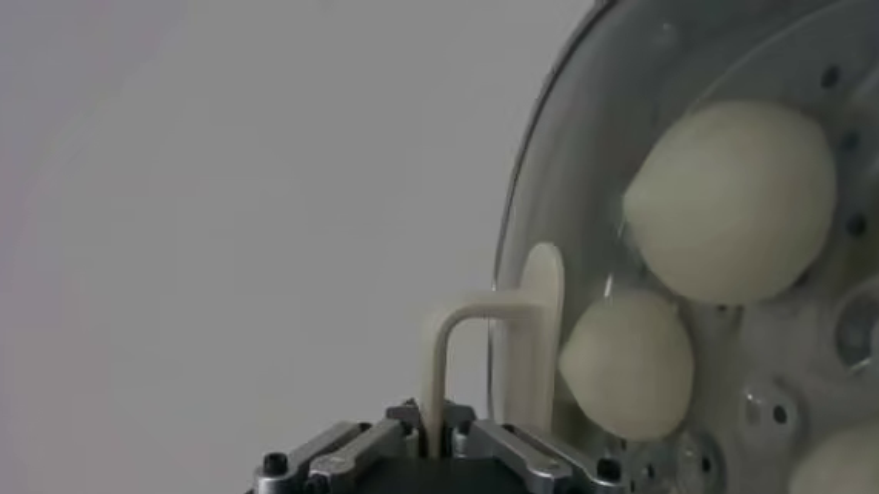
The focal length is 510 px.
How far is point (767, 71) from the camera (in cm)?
20.4
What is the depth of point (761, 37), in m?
0.198
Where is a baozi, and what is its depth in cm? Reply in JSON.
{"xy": [730, 200], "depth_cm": 18.4}
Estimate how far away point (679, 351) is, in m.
0.236
